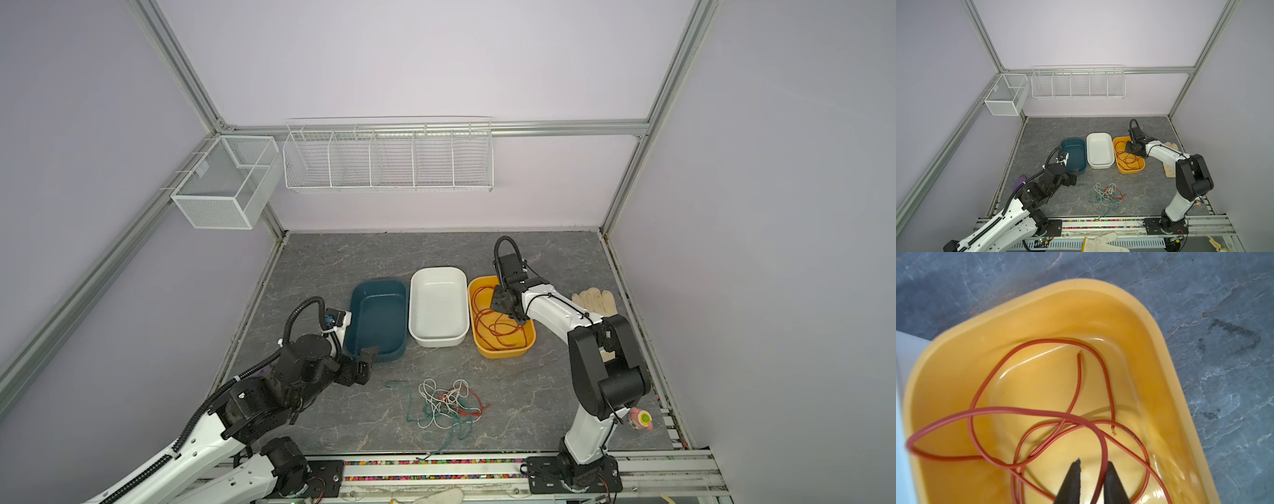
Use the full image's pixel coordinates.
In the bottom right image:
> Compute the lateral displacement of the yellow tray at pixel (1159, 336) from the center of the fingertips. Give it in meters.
0.036 m to the right
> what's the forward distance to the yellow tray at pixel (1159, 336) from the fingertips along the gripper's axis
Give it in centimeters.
about 2.3 cm
